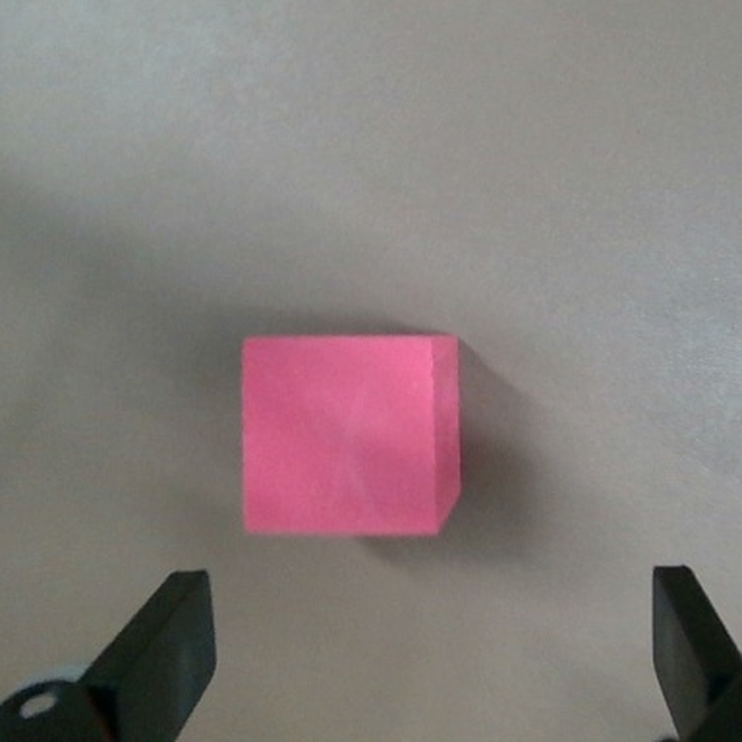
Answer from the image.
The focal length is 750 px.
1. In this picture, the red block at (348, 431) is left of the gripper or right?
left
2. Does the TCP fall short of the red block at (348, 431) after 10 centimetres along its heading? Reply YES or NO.
NO
